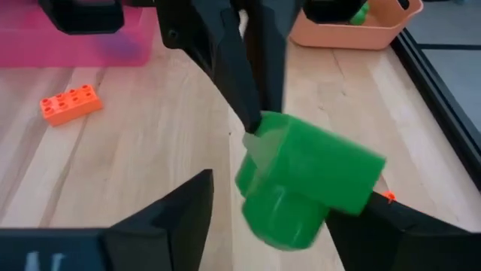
| tool tip to the orange block at (x=72, y=104) along axis | 203 mm |
| planar gripper move to the green block at (x=308, y=173) | 8 mm right, 23 mm up |
| the orange block at (x=72, y=104) side relative to gripper (left/right) | left |
